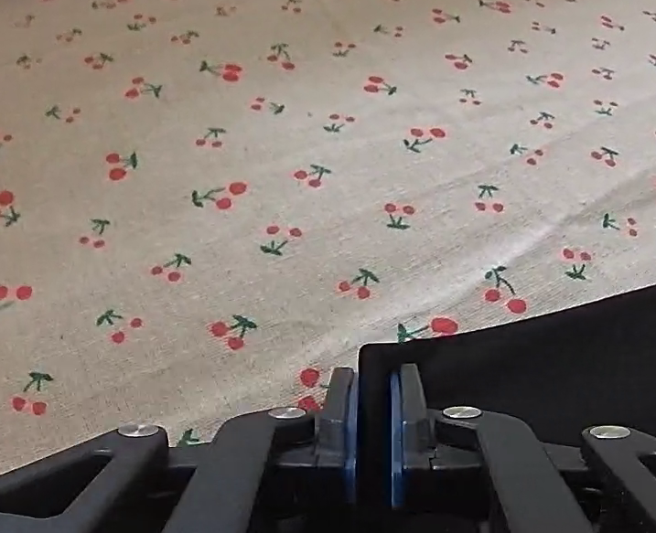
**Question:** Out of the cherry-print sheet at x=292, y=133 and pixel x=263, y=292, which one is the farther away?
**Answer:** The cherry-print sheet at x=292, y=133 is the farther one.

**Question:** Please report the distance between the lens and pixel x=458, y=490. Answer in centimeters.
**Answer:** Maybe 9.8 cm.

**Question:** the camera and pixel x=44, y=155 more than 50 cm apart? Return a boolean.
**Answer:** False

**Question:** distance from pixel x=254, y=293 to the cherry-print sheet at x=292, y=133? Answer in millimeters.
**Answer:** 77 mm or so.

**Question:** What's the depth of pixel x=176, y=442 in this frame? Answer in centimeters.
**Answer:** About 16.2 cm from the camera.

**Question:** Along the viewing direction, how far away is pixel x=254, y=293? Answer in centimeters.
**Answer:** It's 19.4 cm away.

